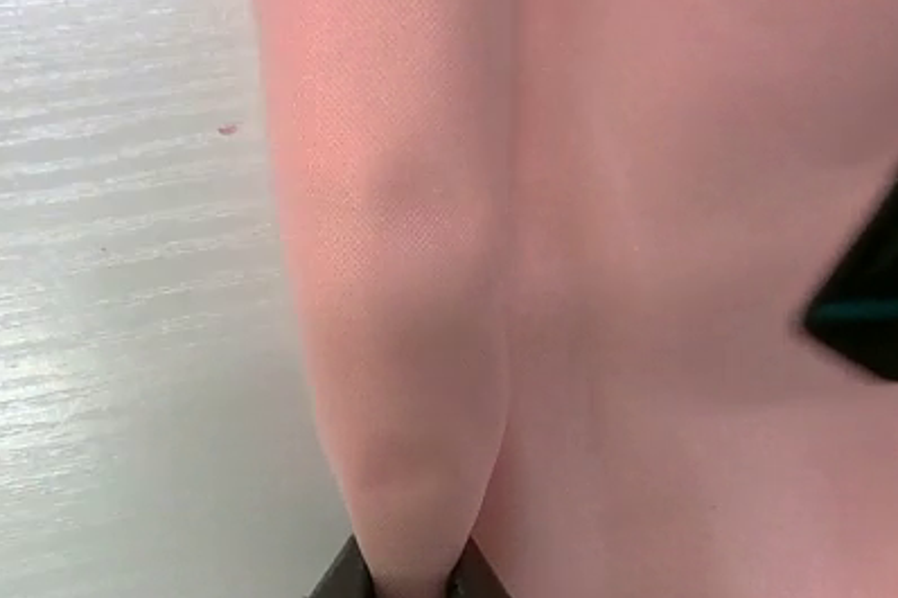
the pink cloth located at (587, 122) left or right of hand:
Right.
